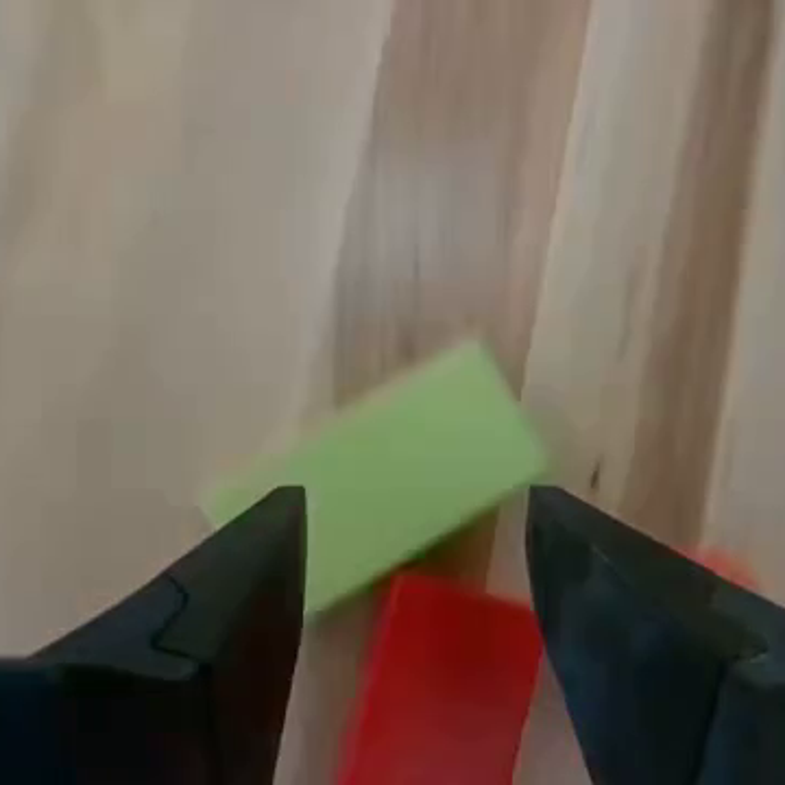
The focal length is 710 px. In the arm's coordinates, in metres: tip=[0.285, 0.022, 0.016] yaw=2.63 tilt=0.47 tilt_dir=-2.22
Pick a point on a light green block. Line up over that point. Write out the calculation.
Light green block: pixel (378, 480)
Where the gripper would land: (409, 515)
Offset right in the picture ≈ -0.006 m
Offset up in the picture ≈ 0.007 m
Picture right, in the arm's axes = (cos(yaw), sin(yaw)) = (cos(2.63), sin(2.63)) = (-0.872, 0.490)
Picture up, in the arm's axes = (-sin(yaw), cos(yaw)) = (-0.490, -0.872)
Move = offset right × picture right + offset up × picture up = -0.006 × (-0.872, 0.490) + 0.007 × (-0.490, -0.872) = (0.002, -0.009) m
Target = tip + move = (0.285, 0.022) + (0.002, -0.009) = (0.287, 0.013) m
Distance to move = √(0.002² + (-0.009)²) = 0.009 m
Lined up before the move (within 0.02 m)? 0.009 < 0.02, so yes
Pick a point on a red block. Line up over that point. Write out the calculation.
Red block: pixel (454, 655)
Where the gripper would land: (409, 515)
Offset right in the picture ≈ 0.007 m
Offset up in the picture ≈ -0.025 m
Picture right, in the arm's axes = (cos(yaw), sin(yaw)) = (cos(2.63), sin(2.63)) = (-0.872, 0.490)
Picture up, in the arm's axes = (-sin(yaw), cos(yaw)) = (-0.490, -0.872)
Move = offset right × picture right + offset up × picture up = 0.007 × (-0.872, 0.490) + (-0.025) × (-0.490, -0.872) = (0.006, 0.025) m
Target = tip + move = (0.285, 0.022) + (0.006, 0.025) = (0.291, 0.047) m
Distance to move = √(0.006² + 0.025²) = 0.026 m
Lined up before the move (within 0.02 m)? 0.026 ≥ 0.02, so no
